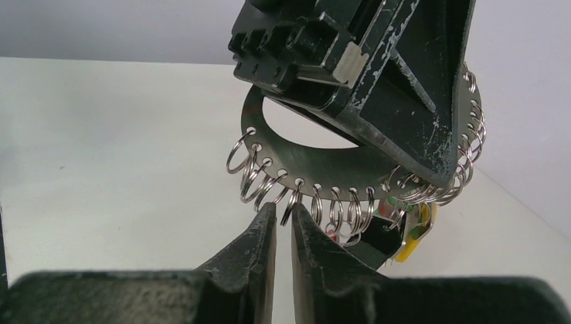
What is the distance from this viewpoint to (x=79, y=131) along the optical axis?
0.382 meters

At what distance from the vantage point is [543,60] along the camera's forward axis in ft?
1.718

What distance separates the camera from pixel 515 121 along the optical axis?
56.6 cm

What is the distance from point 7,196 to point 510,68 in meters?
0.709

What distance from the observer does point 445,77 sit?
12.0cm

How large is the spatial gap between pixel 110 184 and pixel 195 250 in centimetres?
11.5

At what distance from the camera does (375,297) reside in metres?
0.032

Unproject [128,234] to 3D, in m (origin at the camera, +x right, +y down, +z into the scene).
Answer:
(-0.143, 0.066, 0.300)

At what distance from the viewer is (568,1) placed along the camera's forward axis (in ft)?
1.613

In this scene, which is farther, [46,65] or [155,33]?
[155,33]

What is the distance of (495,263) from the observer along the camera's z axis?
0.431 meters

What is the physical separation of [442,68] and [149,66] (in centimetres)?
51.9

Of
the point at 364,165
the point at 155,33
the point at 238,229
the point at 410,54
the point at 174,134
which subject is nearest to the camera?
the point at 410,54

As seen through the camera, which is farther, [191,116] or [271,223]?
[191,116]

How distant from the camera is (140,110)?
0.445 m

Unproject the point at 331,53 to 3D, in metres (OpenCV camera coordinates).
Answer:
(0.011, -0.026, 0.080)

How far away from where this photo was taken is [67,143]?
36.1 cm

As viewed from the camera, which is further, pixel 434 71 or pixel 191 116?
pixel 191 116

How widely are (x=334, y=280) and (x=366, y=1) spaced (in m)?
0.069

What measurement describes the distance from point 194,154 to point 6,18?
32.5 cm

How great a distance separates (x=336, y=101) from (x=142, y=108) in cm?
42.0

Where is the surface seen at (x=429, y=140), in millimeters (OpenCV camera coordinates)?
(55, -8, 126)

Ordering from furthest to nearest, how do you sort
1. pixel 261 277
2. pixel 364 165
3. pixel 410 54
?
pixel 364 165 > pixel 410 54 > pixel 261 277
